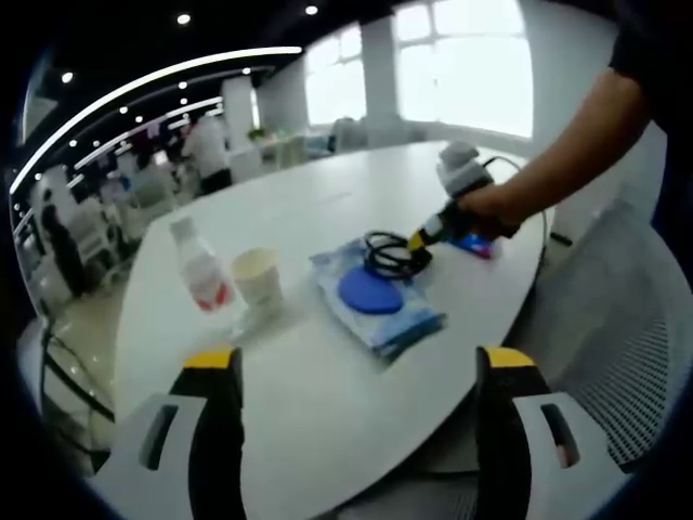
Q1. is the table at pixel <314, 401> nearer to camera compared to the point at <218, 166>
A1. Yes

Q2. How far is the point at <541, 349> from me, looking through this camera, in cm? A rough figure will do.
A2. Approximately 22 centimetres

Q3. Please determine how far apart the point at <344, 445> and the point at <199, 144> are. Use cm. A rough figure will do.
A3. Approximately 272 centimetres

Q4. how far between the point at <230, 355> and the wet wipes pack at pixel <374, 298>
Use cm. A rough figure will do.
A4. Approximately 24 centimetres

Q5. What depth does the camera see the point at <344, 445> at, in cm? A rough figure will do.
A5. Approximately 16 centimetres

